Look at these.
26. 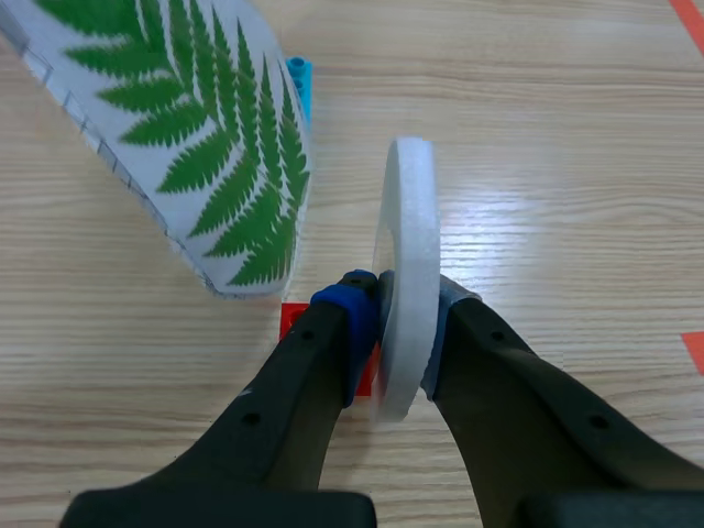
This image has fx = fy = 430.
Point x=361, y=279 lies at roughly 12.6 cm from the camera.
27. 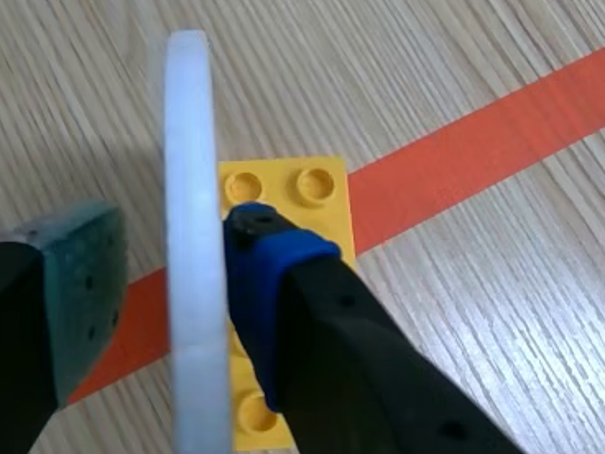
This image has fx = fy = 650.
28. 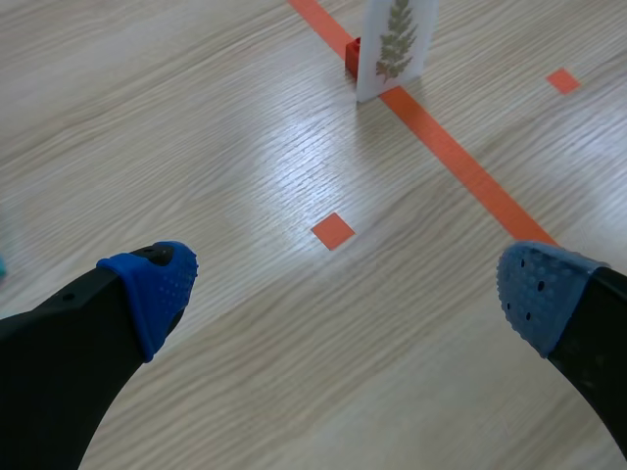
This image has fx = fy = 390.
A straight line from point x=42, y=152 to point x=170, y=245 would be 22.9 cm long.
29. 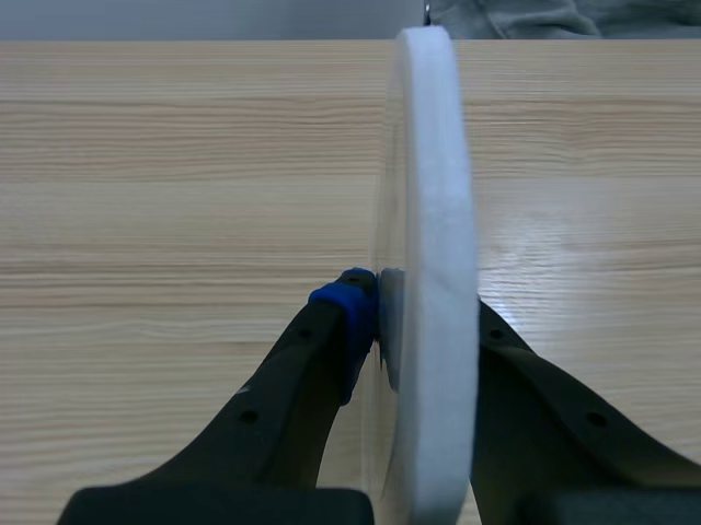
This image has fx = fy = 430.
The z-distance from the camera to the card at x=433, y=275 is 7.7 cm.
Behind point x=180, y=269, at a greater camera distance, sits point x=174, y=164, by 3.8 cm.
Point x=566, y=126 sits 29.0 cm from the camera.
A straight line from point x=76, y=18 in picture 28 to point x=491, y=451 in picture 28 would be 41.7 cm long.
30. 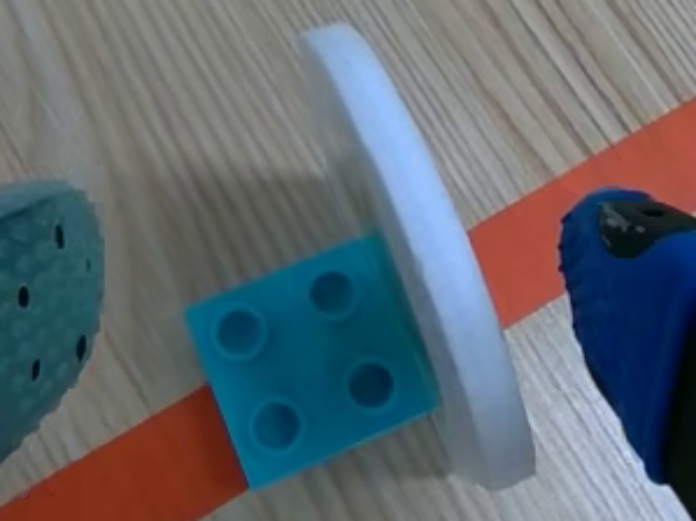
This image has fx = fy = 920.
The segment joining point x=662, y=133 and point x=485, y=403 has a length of 10.8 cm.
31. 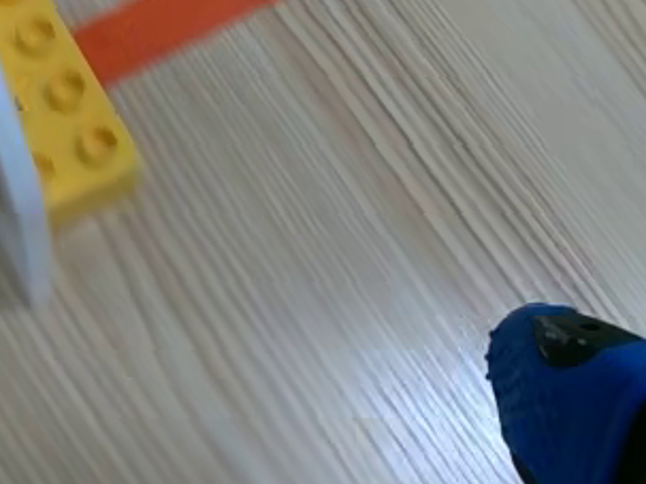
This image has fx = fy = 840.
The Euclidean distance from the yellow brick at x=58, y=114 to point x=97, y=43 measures 4.2 cm.
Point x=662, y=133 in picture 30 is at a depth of 19.5 cm.
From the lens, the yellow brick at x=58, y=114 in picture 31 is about 20.2 cm away.
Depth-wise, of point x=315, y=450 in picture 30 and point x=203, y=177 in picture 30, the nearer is point x=315, y=450 in picture 30.
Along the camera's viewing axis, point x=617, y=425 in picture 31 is 9.3 cm out.
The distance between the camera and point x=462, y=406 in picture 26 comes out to 10.2 cm.
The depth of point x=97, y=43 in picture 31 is 23.6 cm.
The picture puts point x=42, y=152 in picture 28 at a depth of 26.3 cm.
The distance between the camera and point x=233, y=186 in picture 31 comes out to 23.2 cm.
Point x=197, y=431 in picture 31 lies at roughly 21.1 cm from the camera.
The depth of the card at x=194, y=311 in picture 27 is 7.7 cm.
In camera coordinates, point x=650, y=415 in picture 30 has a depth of 11.3 cm.
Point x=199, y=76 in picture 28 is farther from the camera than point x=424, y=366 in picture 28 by 6.7 cm.
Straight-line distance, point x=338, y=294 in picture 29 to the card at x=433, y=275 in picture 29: 6.7 cm.
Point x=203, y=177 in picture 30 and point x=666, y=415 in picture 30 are 11.0 cm apart.
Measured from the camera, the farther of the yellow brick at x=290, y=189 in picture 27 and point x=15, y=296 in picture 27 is the yellow brick at x=290, y=189 in picture 27.
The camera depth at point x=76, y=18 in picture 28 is 30.3 cm.
